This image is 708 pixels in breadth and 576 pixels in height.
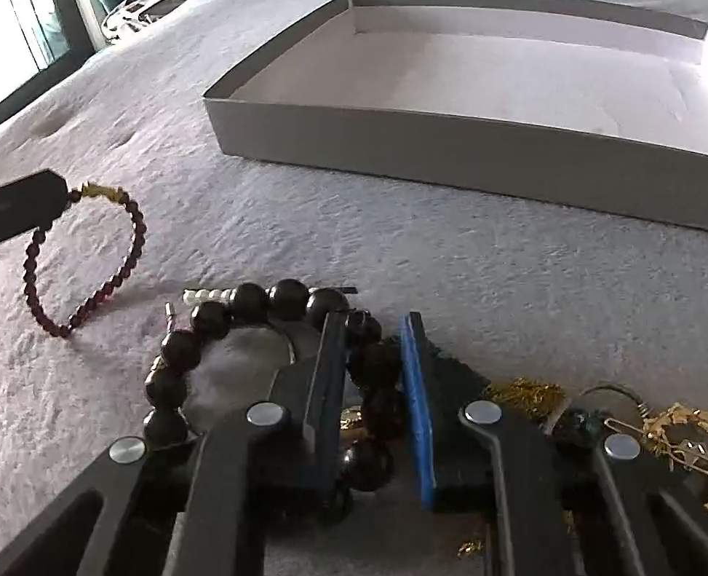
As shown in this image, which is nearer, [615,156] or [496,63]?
[615,156]

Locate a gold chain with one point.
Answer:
[528, 390]

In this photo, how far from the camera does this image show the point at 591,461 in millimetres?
71

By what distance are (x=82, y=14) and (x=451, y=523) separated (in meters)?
2.276

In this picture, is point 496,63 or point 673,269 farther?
point 496,63

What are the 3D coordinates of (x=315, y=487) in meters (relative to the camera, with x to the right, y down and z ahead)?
(-0.007, 0.034, 0.071)

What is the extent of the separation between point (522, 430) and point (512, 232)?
4.13 inches

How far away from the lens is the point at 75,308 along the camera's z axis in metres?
0.175

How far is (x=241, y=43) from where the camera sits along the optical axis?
0.355 m

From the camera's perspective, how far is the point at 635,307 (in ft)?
0.438

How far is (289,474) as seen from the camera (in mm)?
73

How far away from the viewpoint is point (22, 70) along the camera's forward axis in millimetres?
1438

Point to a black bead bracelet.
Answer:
(201, 321)

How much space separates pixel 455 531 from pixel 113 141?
1.012ft

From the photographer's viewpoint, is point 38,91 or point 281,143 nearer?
point 281,143

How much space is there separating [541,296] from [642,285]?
0.132 ft

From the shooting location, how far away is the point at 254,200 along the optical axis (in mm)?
202

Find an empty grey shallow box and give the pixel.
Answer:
(506,158)

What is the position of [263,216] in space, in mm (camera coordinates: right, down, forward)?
(-40, -31, 194)

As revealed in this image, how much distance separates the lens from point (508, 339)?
137mm
